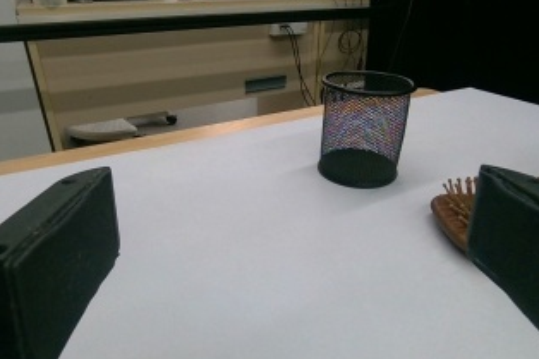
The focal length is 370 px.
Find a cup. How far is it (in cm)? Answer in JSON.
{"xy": [364, 93], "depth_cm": 32.7}
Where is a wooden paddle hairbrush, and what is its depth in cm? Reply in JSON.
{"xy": [452, 205], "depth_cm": 30.6}
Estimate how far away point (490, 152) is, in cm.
44.6
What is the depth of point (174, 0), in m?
1.459
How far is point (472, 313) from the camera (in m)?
0.229
